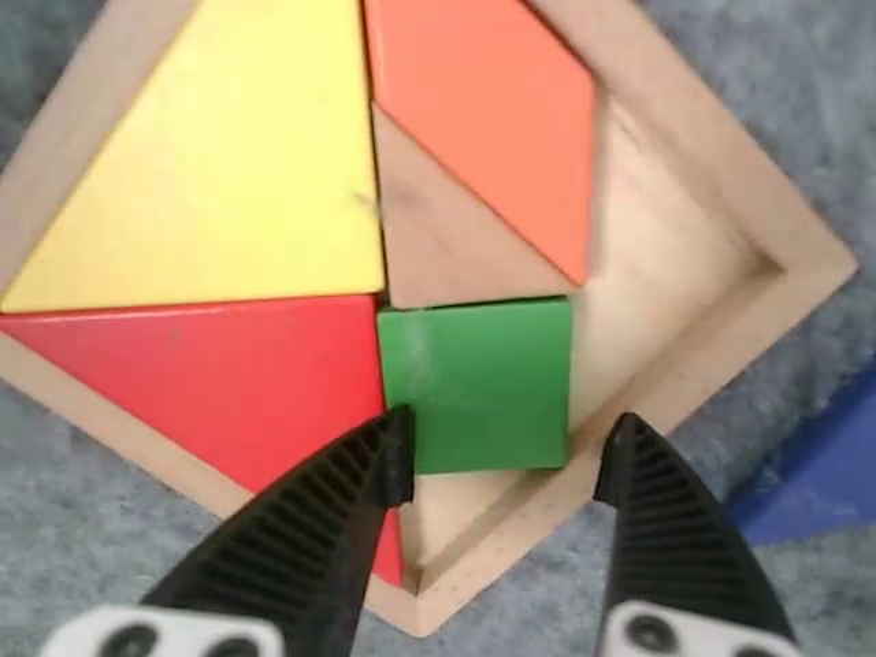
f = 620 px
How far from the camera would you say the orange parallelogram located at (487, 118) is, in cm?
Around 10.8 centimeters.
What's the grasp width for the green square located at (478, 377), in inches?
Approximately 1.4 inches.
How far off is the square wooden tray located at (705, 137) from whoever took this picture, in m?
The depth is 0.111 meters.
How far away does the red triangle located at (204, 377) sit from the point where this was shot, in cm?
Roughly 12.4 centimeters from the viewpoint.
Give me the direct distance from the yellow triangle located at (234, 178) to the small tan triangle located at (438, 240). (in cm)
~3.7 centimeters
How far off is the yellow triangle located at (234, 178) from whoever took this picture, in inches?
Looks like 4.3 inches.
